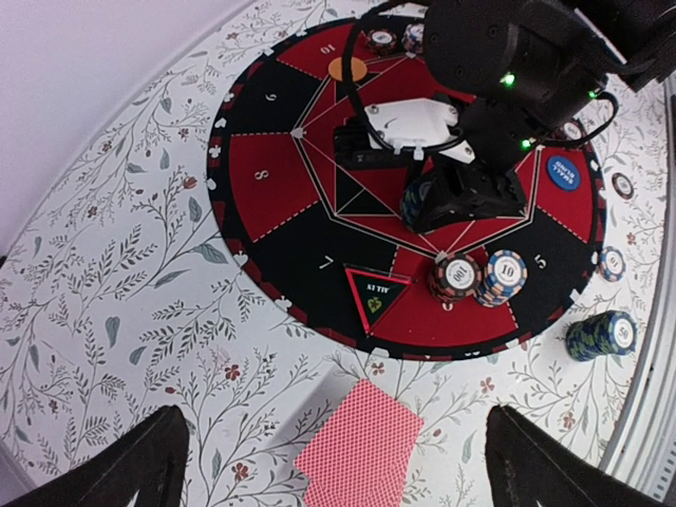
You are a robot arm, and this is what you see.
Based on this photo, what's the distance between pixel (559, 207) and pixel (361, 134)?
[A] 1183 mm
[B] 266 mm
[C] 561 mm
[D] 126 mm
B
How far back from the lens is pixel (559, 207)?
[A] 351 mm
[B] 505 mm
A
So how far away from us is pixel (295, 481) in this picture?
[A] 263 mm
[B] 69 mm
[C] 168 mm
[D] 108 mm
A
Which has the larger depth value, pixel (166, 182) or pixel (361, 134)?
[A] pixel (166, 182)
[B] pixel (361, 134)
A
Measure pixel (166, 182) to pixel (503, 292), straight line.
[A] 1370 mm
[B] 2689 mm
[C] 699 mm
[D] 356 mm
D
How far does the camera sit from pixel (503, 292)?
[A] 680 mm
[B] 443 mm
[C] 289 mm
C
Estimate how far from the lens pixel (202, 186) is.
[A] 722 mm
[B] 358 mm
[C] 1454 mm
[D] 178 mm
B
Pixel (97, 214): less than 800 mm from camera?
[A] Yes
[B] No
A
